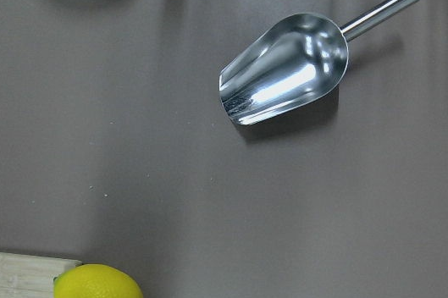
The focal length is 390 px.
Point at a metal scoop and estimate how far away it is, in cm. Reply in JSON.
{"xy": [295, 63], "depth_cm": 43.7}
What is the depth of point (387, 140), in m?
0.453
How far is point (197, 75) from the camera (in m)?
0.458
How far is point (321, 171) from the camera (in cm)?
44.7
